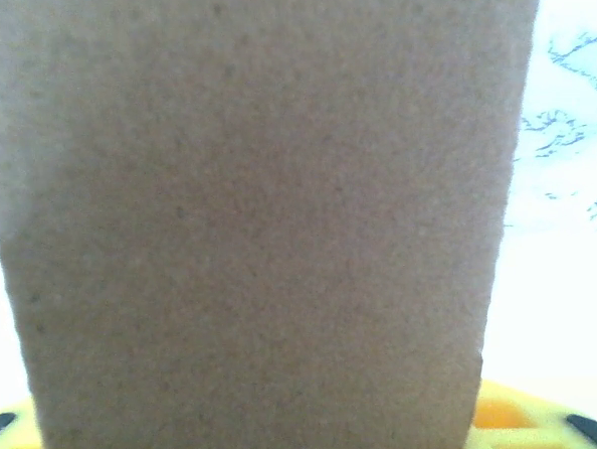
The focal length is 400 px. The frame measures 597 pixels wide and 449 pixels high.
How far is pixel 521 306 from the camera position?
6.93 inches

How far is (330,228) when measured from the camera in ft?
0.163

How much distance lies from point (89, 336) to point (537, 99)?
0.172m

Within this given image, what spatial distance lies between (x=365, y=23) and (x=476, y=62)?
0.015 m

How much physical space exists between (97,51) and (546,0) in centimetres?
16.7

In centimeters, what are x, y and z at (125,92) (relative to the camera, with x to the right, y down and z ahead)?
(-1.9, -1.5, 4.3)

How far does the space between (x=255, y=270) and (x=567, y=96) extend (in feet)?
0.503

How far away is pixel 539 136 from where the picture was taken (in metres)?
0.157

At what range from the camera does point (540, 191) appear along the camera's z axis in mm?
161

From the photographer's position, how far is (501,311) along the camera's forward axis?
0.183 m

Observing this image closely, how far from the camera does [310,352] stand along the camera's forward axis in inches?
2.09

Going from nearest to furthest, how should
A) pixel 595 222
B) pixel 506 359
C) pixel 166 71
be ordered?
pixel 166 71 → pixel 595 222 → pixel 506 359

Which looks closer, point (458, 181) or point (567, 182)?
point (458, 181)

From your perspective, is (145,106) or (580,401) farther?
(580,401)

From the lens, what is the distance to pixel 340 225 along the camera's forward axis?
0.050 m

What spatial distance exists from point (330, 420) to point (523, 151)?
0.492 ft

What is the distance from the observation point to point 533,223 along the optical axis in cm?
16.5

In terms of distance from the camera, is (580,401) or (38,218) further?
(580,401)

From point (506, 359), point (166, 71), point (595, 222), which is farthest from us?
point (506, 359)

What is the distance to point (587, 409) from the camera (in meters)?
0.163

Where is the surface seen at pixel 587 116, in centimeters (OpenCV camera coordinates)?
(10.5, -3.9, 14.4)

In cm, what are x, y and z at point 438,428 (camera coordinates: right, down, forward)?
(2.1, 3.1, 6.1)

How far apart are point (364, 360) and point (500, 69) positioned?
0.041 meters
